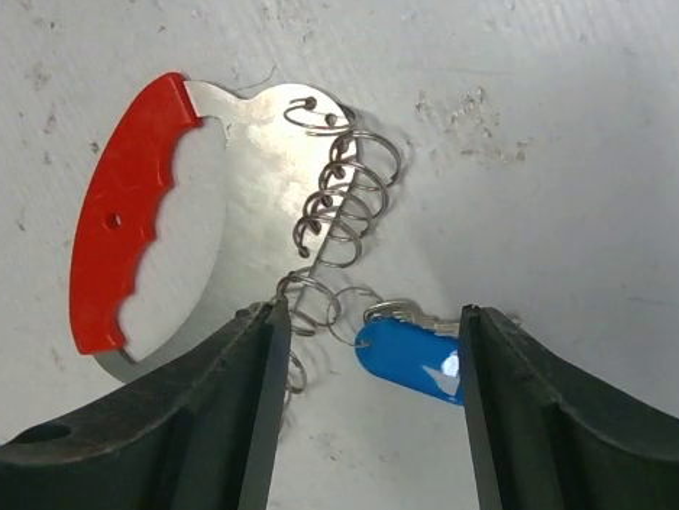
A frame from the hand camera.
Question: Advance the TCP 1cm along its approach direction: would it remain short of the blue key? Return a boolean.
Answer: True

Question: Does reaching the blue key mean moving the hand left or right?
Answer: Right

